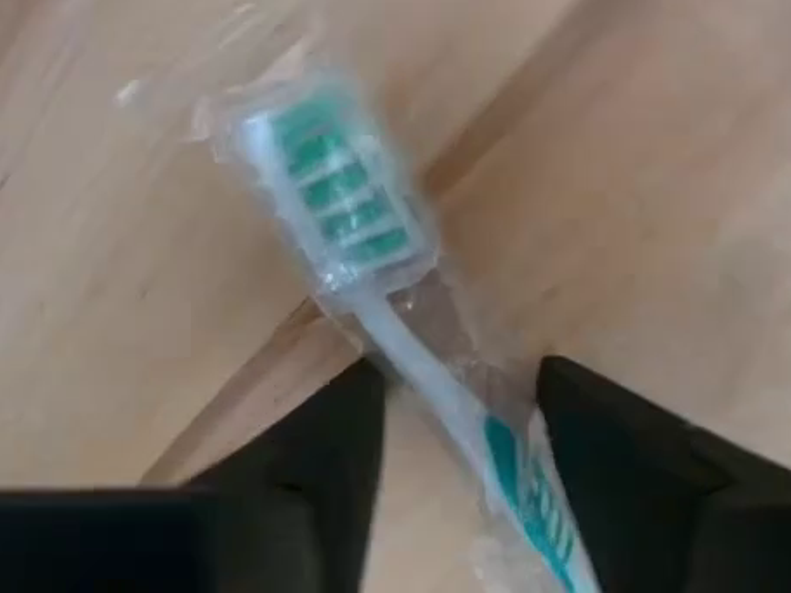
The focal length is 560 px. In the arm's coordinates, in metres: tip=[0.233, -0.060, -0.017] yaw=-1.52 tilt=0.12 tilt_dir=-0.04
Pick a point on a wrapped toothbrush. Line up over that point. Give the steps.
Wrapped toothbrush: at (377, 254)
Spot straight below the gripper: (469, 384)
Offset right in the image ≈ -0.017 m
Offset up in the image ≈ 0.028 m
Image right, in the arm's axes = (cos(yaw), sin(yaw)) = (cos(-1.52), sin(-1.52)) = (0.051, -0.999)
Image up, in the arm's axes = (-sin(yaw), cos(yaw)) = (0.999, 0.051)
Move = offset right × image right + offset up × image up = -0.017 × (0.051, -0.999) + 0.028 × (0.999, 0.051) = (0.027, 0.018) m
Goal = tip + move = (0.233, -0.060) + (0.027, 0.018) = (0.260, -0.042) m
Length of the move = √(0.027² + 0.018²) = 0.032 m
Lined up before the move (within 0.02 m)? 0.032 ≥ 0.02, so no
